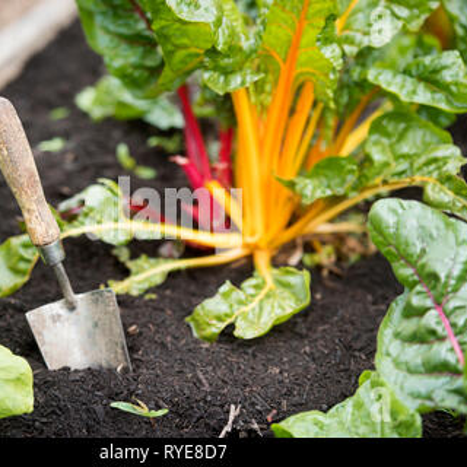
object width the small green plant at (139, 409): 1cm
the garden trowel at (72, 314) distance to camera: 80cm
